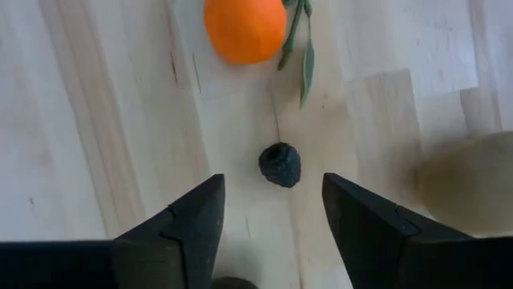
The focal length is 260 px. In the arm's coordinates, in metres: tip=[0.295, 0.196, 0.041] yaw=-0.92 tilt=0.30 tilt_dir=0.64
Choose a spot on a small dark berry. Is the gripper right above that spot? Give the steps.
Small dark berry: pixel (280, 164)
Going straight down, the gripper lands at: (274, 174)
Offset right in the image ≈ 0.003 m
Offset up in the image ≈ 0.005 m
Image right, in the arm's axes = (cos(yaw), sin(yaw)) = (cos(-0.92), sin(-0.92)) = (0.606, -0.796)
Image up, in the arm's axes = (-sin(yaw), cos(yaw)) = (0.796, 0.606)
Move = offset right · image right + offset up · image up = 0.003 · (0.606, -0.796) + 0.005 · (0.796, 0.606) = (0.006, 0.001) m
Goal = tip + move = (0.295, 0.196) + (0.006, 0.001) = (0.301, 0.197) m
Length of the move = √(0.006² + 0.001²) = 0.006 m
Lined up (within 0.02 m)? 0.006 < 0.02, so yes
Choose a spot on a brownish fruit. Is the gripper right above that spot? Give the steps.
Brownish fruit: pixel (473, 185)
Going straight down, the gripper lands at: (274, 174)
Offset right in the image ≈ 0.100 m
Offset up in the image ≈ -0.003 m
Image right, in the arm's axes = (cos(yaw), sin(yaw)) = (cos(-0.92), sin(-0.92)) = (0.606, -0.796)
Image up, in the arm's axes = (-sin(yaw), cos(yaw)) = (0.796, 0.606)
Move = offset right · image right + offset up · image up = 0.100 · (0.606, -0.796) + (-0.003) · (0.796, 0.606) = (0.058, -0.081) m
Goal = tip + move = (0.295, 0.196) + (0.058, -0.081) = (0.353, 0.115) m
Length of the move = √(0.058² + (-0.081)²) = 0.100 m
Lined up (within 0.02 m)? 0.100 ≥ 0.02, so no
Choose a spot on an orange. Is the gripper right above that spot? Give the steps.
Orange: pixel (244, 28)
Going straight down, the gripper lands at: (274, 174)
Offset right in the image ≈ -0.015 m
Offset up in the image ≈ 0.069 m
Image right, in the arm's axes = (cos(yaw), sin(yaw)) = (cos(-0.92), sin(-0.92)) = (0.606, -0.796)
Image up, in the arm's axes = (-sin(yaw), cos(yaw)) = (0.796, 0.606)
Move = offset right · image right + offset up · image up = -0.015 · (0.606, -0.796) + 0.069 · (0.796, 0.606) = (0.046, 0.054) m
Goal = tip + move = (0.295, 0.196) + (0.046, 0.054) = (0.341, 0.250) m
Length of the move = √(0.046² + 0.054²) = 0.071 m
Lined up (within 0.02 m)? 0.071 ≥ 0.02, so no
